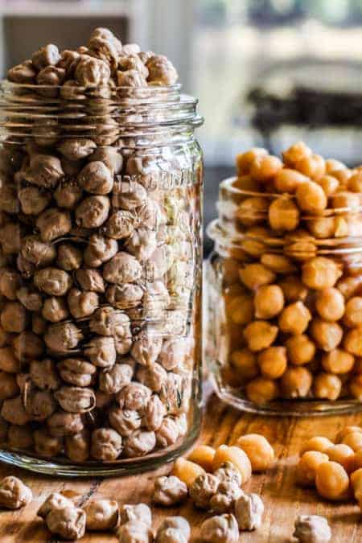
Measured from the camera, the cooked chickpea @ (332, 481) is 39.0 centimetres away.
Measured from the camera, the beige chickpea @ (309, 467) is 40.1 centimetres away.
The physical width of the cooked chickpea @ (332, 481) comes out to 1.0 centimetres.
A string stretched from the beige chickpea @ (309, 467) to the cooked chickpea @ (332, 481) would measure 1.3 centimetres.
